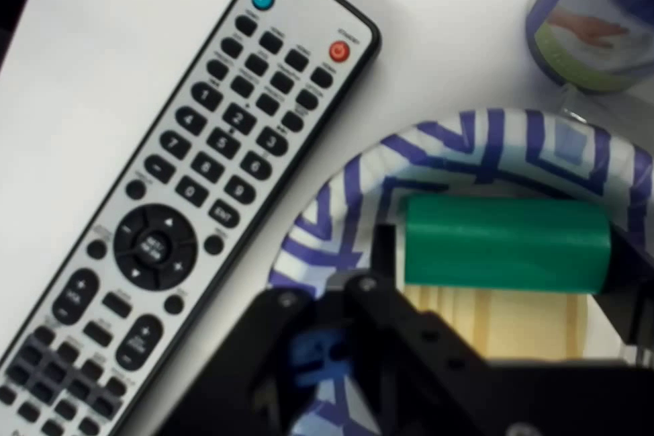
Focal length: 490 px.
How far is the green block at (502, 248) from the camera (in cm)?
15.1
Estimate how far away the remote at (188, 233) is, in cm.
16.8
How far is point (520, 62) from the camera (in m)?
0.180
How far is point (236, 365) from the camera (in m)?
0.093
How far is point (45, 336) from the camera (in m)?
0.172
